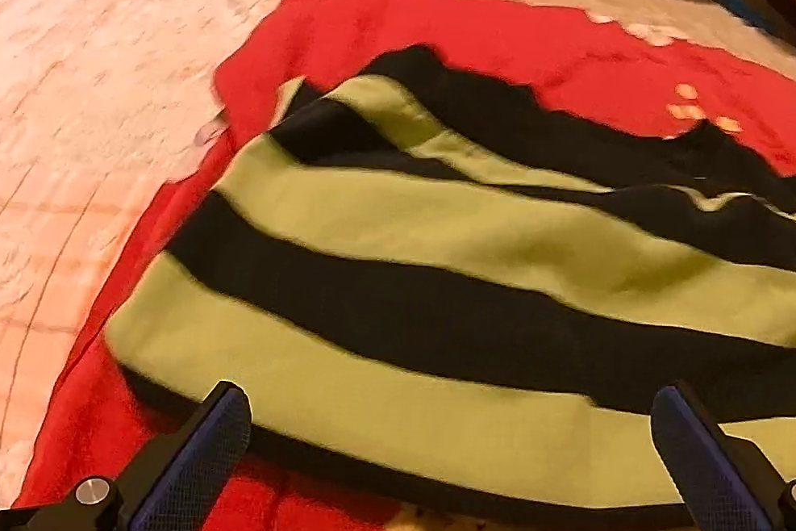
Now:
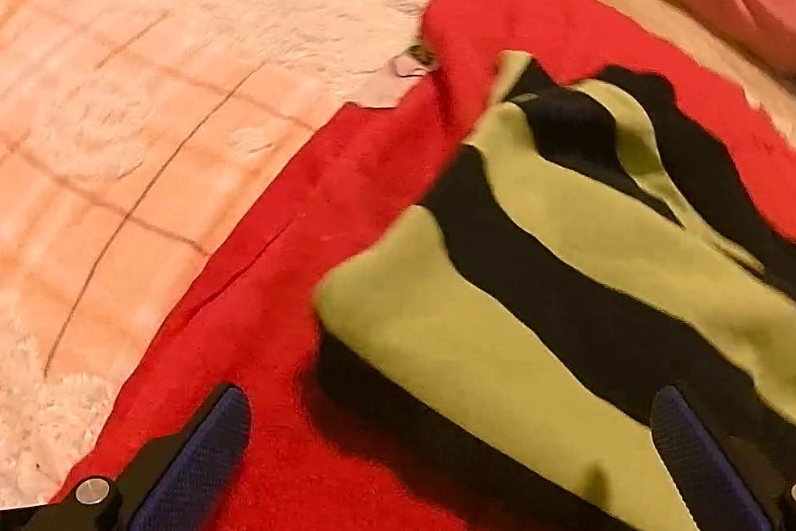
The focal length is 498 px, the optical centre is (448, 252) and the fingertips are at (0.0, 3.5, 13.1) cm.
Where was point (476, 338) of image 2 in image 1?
[230, 338]
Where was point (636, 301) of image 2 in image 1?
[392, 263]
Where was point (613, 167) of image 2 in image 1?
[382, 148]
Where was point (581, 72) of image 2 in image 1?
[351, 73]
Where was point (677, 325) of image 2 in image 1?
[435, 272]
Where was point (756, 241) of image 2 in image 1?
[570, 159]
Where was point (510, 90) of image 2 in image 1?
[280, 120]
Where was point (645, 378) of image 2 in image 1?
[421, 331]
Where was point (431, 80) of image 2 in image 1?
[225, 136]
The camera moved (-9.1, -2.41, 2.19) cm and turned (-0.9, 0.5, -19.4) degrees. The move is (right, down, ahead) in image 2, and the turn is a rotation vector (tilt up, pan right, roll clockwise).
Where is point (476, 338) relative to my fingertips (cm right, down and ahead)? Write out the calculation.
In image 1: (230, 338)
Lens distortion: too large to triangulate
Depth ≈ 13.4 cm
Right of the camera = (x - centre x) × depth / focal length = (476 - 448) × 13.4 / 498 = 0.8 cm
Down from the camera = (y - centre y) × depth / focal length = (338 - 252) × 13.4 / 498 = 2.3 cm
From the fingertips = (right, down, depth) - fingertips = (0.8, 2.3, 13.4) - (0.0, 3.5, 13.1) = (0.8, -1.2, 0.3) cm
Would closing now pinch that exact spot? maybe
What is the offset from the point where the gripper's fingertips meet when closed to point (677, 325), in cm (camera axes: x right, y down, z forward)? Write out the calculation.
In image 1: (435, 272)
Lens distortion: too large to triangulate
Depth ≈ 16.6 cm
Right of the camera ≈ 8.3 cm
Down from the camera ≈ 2.7 cm
From the fingertips = (right, down, depth) - fingertips = (8.3, 2.7, 16.6) - (0.0, 3.5, 13.1) = (8.3, -0.8, 3.5) cm
Would closing now pinch that exact spot? no
